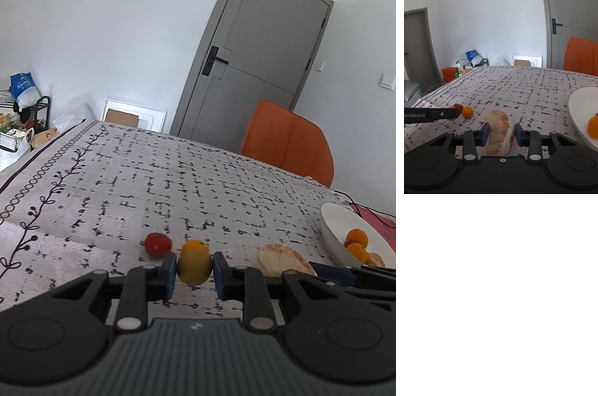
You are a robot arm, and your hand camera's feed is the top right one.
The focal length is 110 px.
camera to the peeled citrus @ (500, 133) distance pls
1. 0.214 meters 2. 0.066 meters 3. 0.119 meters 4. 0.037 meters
3
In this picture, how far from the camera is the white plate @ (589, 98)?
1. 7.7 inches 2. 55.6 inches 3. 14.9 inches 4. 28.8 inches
1
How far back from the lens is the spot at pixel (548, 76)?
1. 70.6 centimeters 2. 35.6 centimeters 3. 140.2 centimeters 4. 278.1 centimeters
2
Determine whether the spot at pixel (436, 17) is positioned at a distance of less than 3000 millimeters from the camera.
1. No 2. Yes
2
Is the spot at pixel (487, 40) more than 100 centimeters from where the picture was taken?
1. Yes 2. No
1
